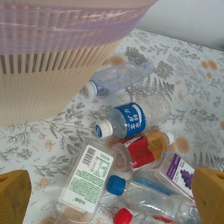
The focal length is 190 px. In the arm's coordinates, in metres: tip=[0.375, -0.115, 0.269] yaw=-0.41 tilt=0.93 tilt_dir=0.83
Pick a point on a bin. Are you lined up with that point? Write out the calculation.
Bin: at (26, 83)
Spot straight below the gripper: (48, 188)
Gap right in the image ≈ -0.050 m
Gap up in the image ≈ 0.088 m
Image right, in the arm's axes = (cos(yaw), sin(yaw)) = (cos(-0.41), sin(-0.41)) = (0.917, -0.399)
Image up, in the arm's axes = (-sin(yaw), cos(yaw)) = (0.399, 0.917)
Move = gap right * image right + gap up * image up = -0.050 * (0.917, -0.399) + 0.088 * (0.399, 0.917) = (-0.011, 0.101) m
Target = tip + move = (0.375, -0.115) + (-0.011, 0.101) = (0.364, -0.014) m
Distance to move = sqrt((-0.011)^2 + 0.101^2) = 0.102 m
Lined up (within 0.02 m)? 0.102 >= 0.02, so no
